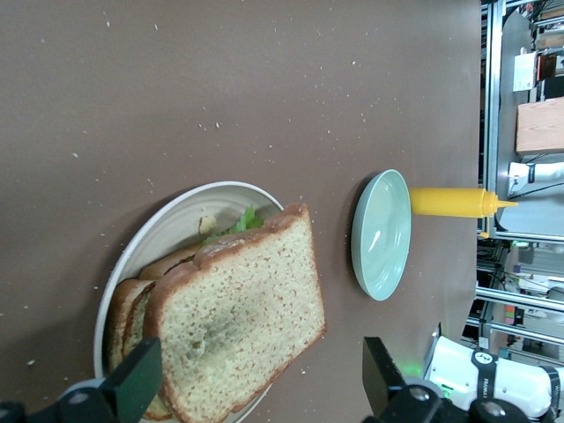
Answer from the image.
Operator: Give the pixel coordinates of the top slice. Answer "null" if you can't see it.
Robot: [233, 318]
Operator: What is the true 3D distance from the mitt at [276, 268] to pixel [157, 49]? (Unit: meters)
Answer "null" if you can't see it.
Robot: null
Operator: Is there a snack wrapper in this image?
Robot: no
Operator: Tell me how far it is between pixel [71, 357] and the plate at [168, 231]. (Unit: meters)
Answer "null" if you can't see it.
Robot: 0.093
